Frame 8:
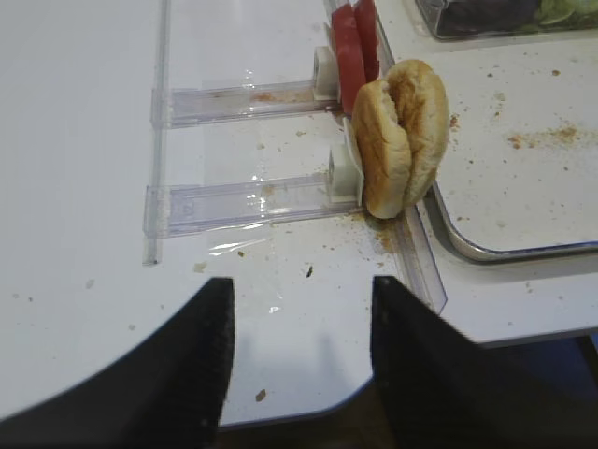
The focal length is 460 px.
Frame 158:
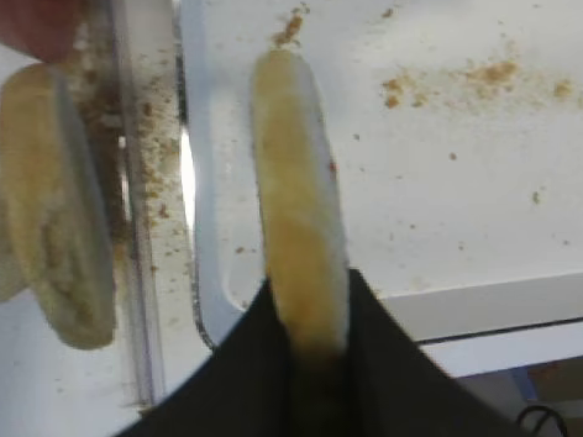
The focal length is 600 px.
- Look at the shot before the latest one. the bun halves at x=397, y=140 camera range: 26 cm
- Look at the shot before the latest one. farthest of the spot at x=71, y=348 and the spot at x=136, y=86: the spot at x=136, y=86
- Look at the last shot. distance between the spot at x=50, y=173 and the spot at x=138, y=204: 9 cm
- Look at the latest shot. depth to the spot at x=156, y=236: 25 cm
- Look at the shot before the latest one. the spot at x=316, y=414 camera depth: 25 cm
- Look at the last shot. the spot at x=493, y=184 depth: 26 cm
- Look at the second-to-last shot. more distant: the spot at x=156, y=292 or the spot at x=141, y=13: the spot at x=141, y=13
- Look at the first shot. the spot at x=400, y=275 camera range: 30 cm
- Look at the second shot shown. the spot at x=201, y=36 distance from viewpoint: 22 cm
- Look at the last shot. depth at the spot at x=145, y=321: 26 cm
